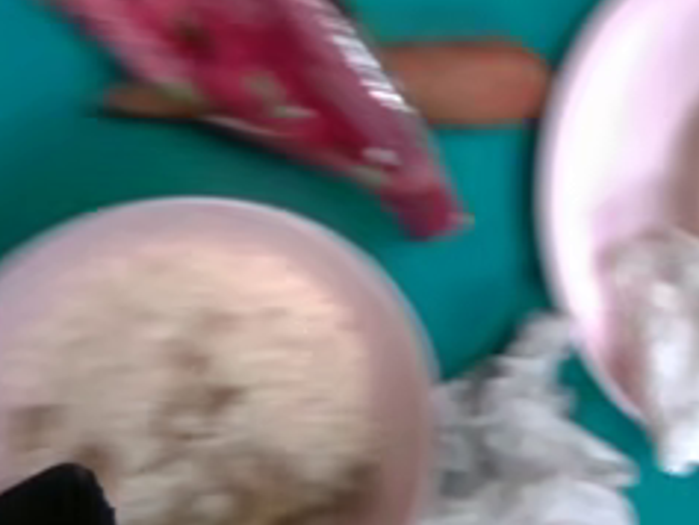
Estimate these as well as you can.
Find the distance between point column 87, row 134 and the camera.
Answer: 286 mm
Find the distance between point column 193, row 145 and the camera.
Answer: 289 mm
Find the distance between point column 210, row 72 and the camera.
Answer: 260 mm
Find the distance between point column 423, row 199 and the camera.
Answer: 258 mm
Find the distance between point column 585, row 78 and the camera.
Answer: 284 mm
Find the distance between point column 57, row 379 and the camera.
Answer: 270 mm
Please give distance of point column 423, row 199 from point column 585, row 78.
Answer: 70 mm
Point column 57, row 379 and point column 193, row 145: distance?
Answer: 72 mm
